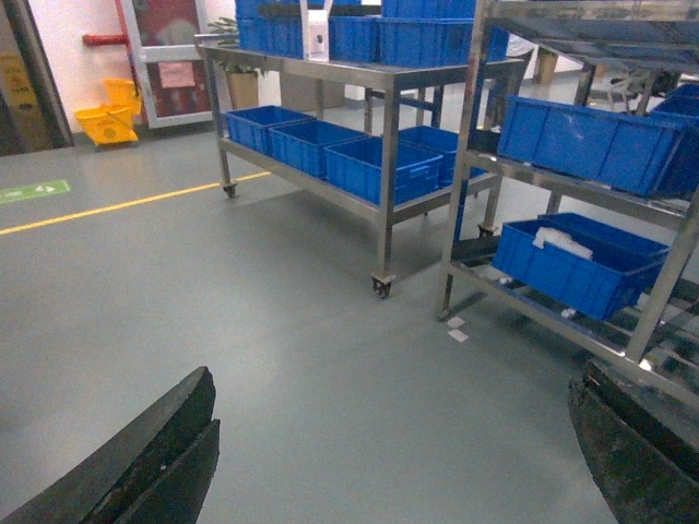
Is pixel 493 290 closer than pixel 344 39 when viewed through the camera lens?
Yes

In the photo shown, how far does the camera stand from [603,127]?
1122mm

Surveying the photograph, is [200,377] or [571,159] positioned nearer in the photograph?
[200,377]

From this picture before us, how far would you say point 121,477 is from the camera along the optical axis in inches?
2.68

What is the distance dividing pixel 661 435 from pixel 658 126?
3.835 ft

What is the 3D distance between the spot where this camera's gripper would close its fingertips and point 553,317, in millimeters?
1366

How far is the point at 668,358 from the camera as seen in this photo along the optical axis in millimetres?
1411

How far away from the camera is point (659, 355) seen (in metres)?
1.42

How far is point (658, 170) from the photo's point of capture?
1.06 m

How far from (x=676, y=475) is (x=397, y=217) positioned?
165.9cm

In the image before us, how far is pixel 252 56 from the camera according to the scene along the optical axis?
2.06 meters

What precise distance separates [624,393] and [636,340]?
126.4cm

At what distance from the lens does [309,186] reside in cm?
201.8

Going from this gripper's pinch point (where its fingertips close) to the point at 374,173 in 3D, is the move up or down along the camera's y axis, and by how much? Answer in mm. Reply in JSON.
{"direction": "up", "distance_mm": 406}

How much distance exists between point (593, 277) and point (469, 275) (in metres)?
0.39

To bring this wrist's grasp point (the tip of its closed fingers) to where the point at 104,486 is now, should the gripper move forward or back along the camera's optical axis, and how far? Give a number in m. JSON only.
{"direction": "back", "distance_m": 0.034}

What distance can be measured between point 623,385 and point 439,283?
1595mm

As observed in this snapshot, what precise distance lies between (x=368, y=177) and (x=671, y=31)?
3.308ft

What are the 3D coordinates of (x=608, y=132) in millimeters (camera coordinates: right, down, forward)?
(631, -355, 1113)

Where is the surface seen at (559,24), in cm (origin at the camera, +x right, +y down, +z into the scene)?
(53.0, -65.8, 116.2)

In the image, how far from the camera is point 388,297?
185.2 cm

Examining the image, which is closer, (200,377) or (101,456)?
(101,456)

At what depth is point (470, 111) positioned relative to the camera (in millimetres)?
1319

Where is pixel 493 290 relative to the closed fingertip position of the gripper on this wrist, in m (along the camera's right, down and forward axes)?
(0.437, 0.037, 1.373)

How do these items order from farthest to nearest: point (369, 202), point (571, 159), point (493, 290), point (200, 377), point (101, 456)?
1. point (369, 202)
2. point (493, 290)
3. point (571, 159)
4. point (200, 377)
5. point (101, 456)

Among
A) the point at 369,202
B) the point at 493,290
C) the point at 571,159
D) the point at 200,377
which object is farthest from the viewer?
the point at 369,202

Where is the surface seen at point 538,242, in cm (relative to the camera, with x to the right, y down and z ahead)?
(58.2, -9.8, 143.2)
